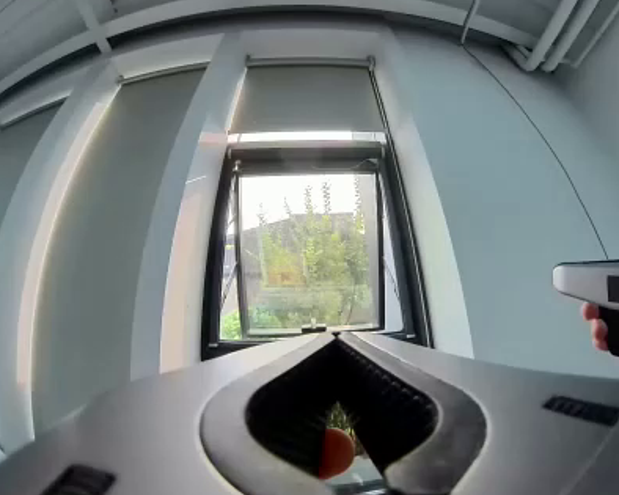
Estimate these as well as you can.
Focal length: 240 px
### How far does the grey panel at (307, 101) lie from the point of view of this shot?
The grey panel at (307, 101) sits about 105.9 centimetres away.

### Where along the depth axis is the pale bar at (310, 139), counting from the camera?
Roughly 101.0 centimetres from the viewpoint.

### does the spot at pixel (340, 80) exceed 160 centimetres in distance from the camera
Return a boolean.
False

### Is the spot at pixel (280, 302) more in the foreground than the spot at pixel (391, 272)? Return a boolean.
False

